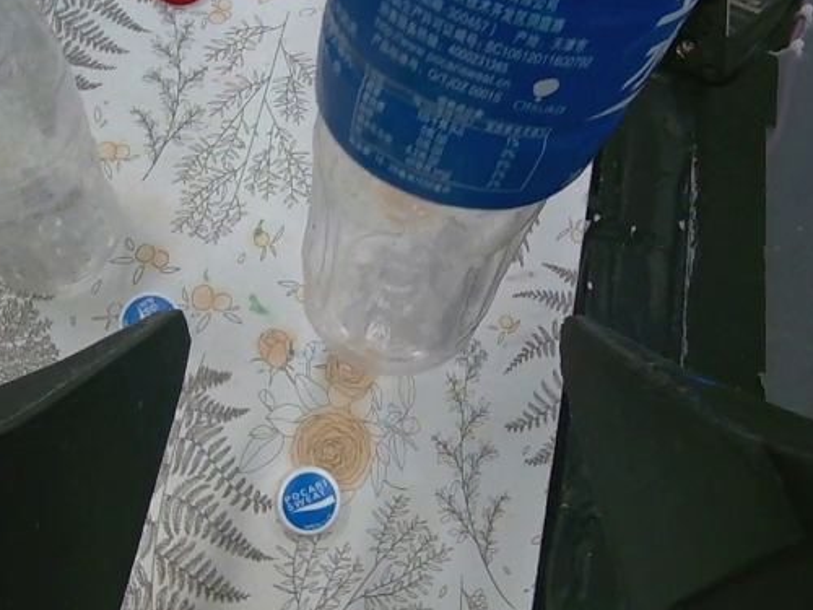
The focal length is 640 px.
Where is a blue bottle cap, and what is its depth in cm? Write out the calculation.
Location: (309, 493)
Opposite edges: (308, 467), (308, 534)
Apparent size = 534 - 467 = 67 px
True size ≈ 2.8 cm
Distance = focal length · true size / apparent size = 640 · 2.8 / 67 = 26.7 cm
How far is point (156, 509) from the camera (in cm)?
28.5
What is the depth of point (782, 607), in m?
0.07
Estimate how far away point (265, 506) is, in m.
0.29
